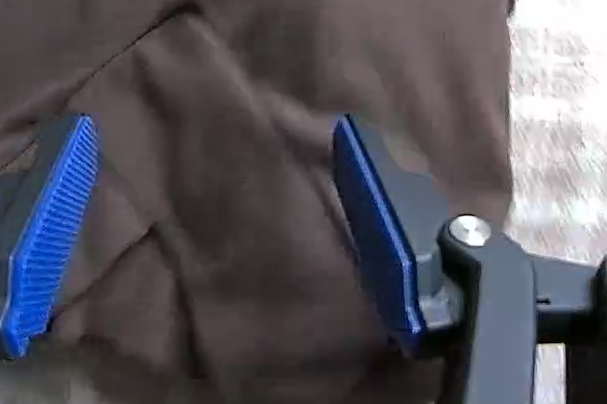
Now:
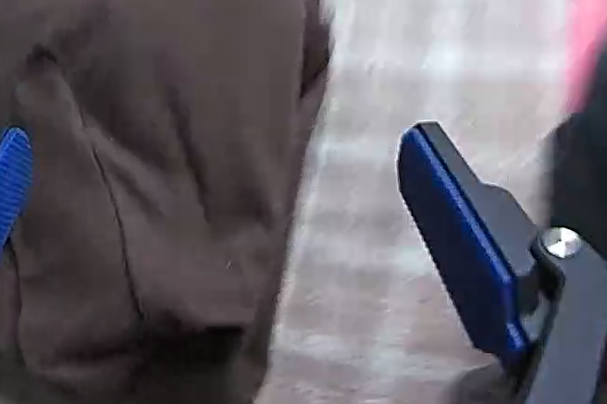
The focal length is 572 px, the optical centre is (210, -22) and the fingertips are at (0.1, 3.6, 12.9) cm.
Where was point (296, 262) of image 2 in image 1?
[514, 220]
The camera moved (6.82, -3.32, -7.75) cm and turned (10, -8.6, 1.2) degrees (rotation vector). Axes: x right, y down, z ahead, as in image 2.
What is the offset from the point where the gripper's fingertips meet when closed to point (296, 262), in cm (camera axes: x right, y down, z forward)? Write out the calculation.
Match in image 1: (514, 220)
Lens distortion: significant, but it mostly cancels in the depth
Without the rotation = (514, 220) rotated by (-10, 8.6, -1.2) degrees = (683, 375)
Disparity in x = 683 - 296 = 387 px
Pixels from centre = 683 - 210 = 473 px
Depth = (focal length * move right - pixels from centre * move ahead) / disparity = (572 * 6.82 - 473 * (-7.75)) / 387 = (3901.04 - (-3665.75)) / 387 = 7566.79 / 387 = 19.6 cm
Right of the camera ≈ 3.3 cm
Down from the camera ≈ 10.8 cm
Offset = (right, down, depth) - fingertips = (3.3, 10.8, 19.6) - (0.1, 3.6, 12.9) = (3.2, 7.2, 6.7) cm
Would the fingertips close on that exact spot? no
